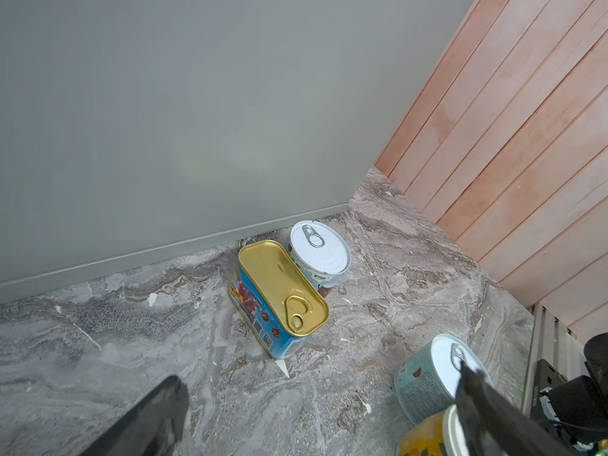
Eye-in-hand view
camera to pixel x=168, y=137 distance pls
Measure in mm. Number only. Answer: 202
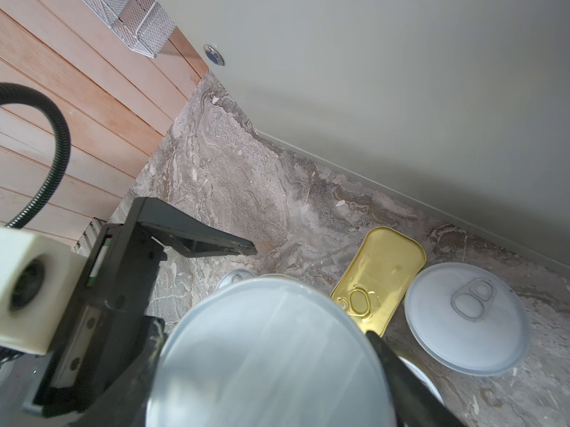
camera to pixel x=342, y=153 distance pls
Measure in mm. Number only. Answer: 285
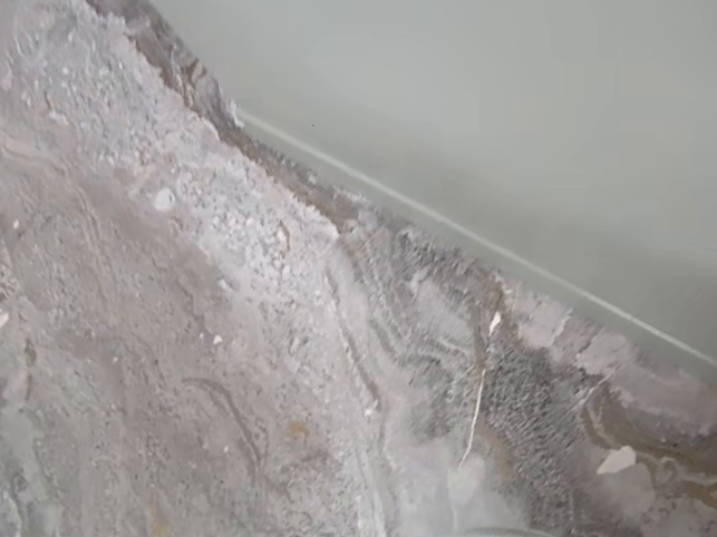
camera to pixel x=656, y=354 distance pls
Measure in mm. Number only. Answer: 236
